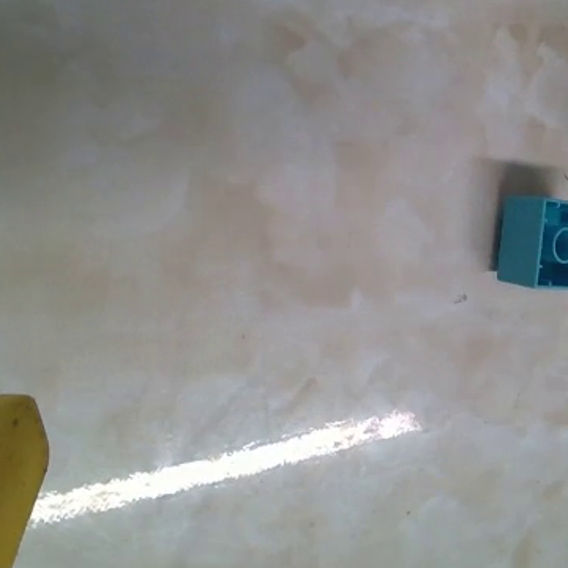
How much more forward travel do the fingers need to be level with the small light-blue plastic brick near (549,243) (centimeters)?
12.3cm

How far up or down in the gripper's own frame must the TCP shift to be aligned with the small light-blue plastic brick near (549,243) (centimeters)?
3.7cm down

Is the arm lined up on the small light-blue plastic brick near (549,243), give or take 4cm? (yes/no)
no

